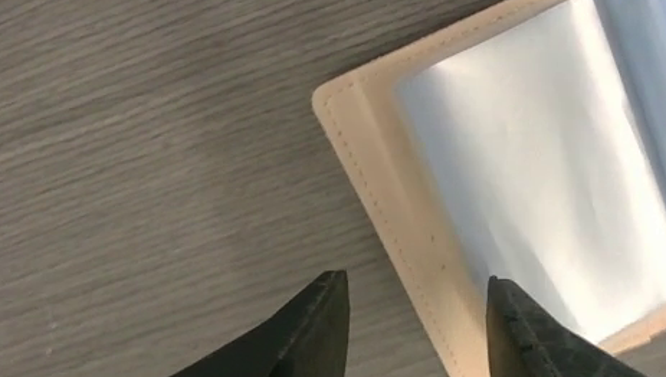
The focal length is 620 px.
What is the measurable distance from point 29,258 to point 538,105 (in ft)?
0.49

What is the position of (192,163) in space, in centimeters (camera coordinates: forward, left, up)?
(17.6, 3.7, 0.7)

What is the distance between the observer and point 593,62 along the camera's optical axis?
0.15 metres

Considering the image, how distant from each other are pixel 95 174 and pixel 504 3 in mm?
118

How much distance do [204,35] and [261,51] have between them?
1.5cm

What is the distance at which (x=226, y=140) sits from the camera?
0.17 metres

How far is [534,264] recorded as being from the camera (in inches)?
6.43

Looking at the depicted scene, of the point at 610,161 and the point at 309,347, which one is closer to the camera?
the point at 309,347

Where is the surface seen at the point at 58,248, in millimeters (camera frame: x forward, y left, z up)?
(189, 77, -17)

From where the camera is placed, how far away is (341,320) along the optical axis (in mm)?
133

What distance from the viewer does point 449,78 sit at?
154 millimetres

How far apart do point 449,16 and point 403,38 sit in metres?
0.01

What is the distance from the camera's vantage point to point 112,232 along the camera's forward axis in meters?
0.18

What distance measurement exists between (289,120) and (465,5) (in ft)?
0.18

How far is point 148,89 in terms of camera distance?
17.2 cm

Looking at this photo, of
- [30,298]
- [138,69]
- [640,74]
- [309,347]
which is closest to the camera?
[309,347]

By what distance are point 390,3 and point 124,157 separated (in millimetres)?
83

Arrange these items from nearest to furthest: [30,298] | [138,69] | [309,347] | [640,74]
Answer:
[309,347]
[640,74]
[138,69]
[30,298]

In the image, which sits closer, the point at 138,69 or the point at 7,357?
the point at 138,69

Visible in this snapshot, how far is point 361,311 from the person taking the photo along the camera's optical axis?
7.20 inches

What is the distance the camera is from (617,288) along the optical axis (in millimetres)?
163

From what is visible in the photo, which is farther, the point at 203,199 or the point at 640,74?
the point at 203,199

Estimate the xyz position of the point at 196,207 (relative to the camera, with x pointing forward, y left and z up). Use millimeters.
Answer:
(180, 37, -6)
